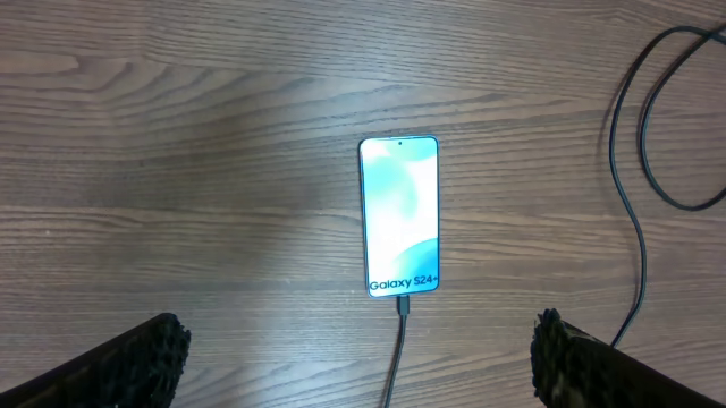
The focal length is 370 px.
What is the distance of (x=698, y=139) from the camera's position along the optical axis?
41.0 centimetres

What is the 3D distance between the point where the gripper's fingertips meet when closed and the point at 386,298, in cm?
29.5

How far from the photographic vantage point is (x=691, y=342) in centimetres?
47.3

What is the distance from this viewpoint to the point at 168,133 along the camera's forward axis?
1.029 feet

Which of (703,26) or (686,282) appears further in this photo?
(686,282)

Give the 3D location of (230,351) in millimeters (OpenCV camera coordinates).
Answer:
(-132, 146, 364)

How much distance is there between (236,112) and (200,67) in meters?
0.046

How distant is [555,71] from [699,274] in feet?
1.069

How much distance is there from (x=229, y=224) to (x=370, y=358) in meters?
0.203

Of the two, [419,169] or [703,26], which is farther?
[703,26]

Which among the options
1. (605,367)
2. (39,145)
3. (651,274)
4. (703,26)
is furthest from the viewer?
(651,274)

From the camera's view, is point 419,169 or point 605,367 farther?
point 419,169

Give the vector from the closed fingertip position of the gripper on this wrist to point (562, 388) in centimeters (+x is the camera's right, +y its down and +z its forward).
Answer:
(4.8, 1.0, -0.9)

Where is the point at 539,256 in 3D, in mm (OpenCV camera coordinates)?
(193, 57, 405)

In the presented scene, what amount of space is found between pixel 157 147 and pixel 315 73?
151 mm

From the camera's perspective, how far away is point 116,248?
325 mm

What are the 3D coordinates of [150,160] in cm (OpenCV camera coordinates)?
(-18.4, -3.8, 31.6)

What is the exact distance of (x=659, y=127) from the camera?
1.306 feet

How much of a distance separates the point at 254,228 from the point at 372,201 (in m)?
0.113

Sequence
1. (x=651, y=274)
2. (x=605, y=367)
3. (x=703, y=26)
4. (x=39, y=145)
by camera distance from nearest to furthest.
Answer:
(x=605, y=367) < (x=39, y=145) < (x=703, y=26) < (x=651, y=274)

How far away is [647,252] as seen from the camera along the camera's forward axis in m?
0.431

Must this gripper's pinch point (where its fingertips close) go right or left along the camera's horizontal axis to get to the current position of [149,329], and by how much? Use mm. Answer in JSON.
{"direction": "left", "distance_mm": 47}

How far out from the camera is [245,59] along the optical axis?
313 mm

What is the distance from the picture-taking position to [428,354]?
405 millimetres

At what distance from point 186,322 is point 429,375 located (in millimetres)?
263

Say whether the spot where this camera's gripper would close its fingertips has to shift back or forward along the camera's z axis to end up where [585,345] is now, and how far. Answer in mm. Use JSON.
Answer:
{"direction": "back", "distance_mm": 17}

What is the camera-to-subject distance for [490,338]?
416mm
